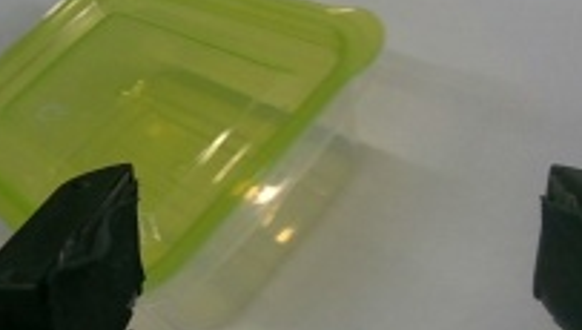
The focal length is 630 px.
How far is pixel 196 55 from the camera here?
230 mm

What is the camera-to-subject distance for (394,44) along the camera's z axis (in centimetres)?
25.1

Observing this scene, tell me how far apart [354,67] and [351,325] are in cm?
7.5

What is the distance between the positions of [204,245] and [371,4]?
0.512 feet

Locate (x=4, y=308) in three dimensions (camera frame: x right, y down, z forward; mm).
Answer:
(-31, 15, 66)

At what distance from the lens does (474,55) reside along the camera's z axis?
23.1cm

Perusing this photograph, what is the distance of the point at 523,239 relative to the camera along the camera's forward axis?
0.590 ft

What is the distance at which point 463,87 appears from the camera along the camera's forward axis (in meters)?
0.224

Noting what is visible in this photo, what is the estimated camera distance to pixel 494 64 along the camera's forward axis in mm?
226

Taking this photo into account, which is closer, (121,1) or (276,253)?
(276,253)

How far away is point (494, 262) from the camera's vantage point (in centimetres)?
17.9

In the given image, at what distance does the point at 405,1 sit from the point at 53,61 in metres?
0.148

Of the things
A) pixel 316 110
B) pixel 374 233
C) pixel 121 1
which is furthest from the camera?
pixel 121 1

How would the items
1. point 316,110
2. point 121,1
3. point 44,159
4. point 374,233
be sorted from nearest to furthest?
point 316,110, point 374,233, point 44,159, point 121,1

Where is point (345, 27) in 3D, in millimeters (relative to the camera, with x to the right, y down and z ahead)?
(16, -40, 184)

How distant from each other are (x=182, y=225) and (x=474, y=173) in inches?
3.78

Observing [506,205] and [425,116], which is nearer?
[506,205]

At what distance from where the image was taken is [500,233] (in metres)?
0.184

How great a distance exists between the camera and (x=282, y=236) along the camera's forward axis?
0.689 feet

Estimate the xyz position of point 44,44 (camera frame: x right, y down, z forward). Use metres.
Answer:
(-0.100, -0.049, 0.252)

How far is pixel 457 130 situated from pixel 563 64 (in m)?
0.044

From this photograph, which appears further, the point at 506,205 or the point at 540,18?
the point at 540,18

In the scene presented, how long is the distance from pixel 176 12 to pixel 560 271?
0.604 ft
